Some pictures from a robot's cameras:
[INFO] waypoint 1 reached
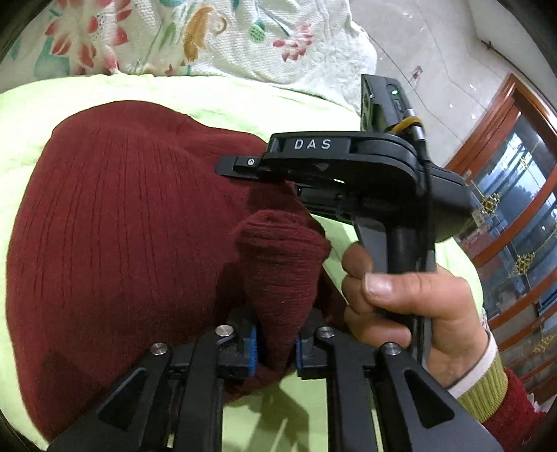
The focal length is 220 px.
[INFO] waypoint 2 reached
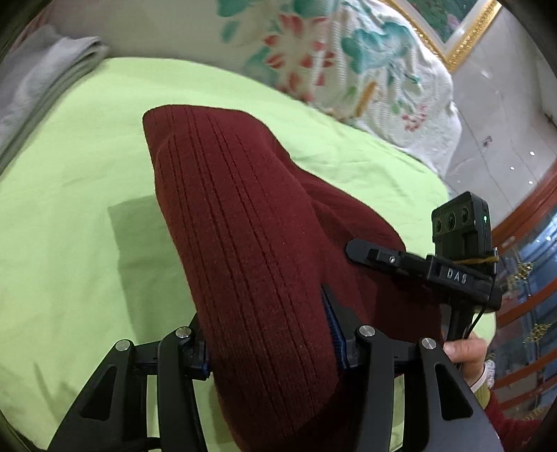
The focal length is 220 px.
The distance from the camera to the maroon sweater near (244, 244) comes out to 3.1 inches.
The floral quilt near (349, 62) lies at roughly 15.5 inches from the camera.
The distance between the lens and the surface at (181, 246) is 3.3 inches.
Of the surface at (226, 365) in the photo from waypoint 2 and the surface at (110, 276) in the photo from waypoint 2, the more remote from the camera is the surface at (110, 276) in the photo from waypoint 2.
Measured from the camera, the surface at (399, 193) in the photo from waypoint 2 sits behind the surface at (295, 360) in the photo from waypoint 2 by 16.1 inches.
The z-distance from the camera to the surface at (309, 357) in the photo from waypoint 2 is 2.6 inches.
